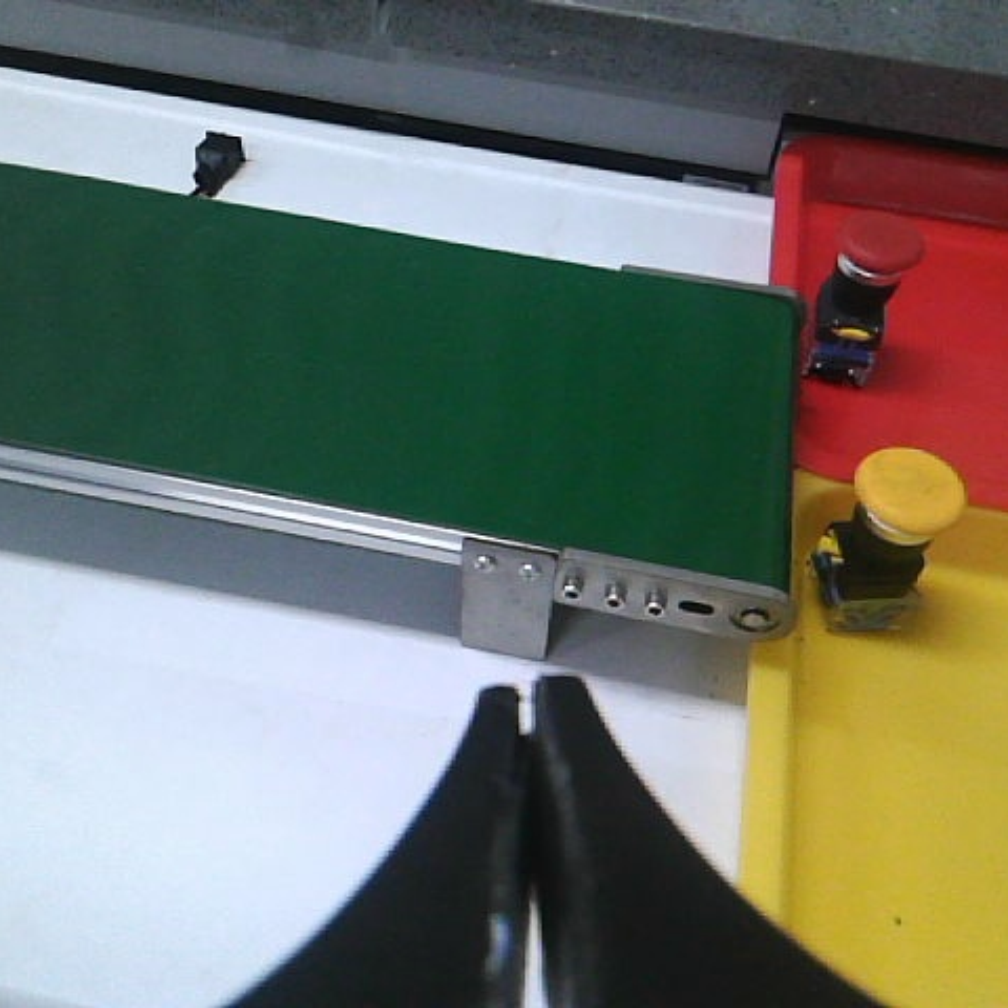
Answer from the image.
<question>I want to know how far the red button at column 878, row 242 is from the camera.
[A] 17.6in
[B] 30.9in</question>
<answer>[A] 17.6in</answer>
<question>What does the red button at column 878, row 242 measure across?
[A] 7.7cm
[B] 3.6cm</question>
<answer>[B] 3.6cm</answer>
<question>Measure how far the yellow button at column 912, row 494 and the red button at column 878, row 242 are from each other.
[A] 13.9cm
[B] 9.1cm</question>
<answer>[A] 13.9cm</answer>
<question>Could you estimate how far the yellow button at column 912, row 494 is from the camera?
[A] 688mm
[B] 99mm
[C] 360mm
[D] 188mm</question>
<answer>[C] 360mm</answer>
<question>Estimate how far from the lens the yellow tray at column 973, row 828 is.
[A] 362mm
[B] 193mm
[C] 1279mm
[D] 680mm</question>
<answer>[A] 362mm</answer>
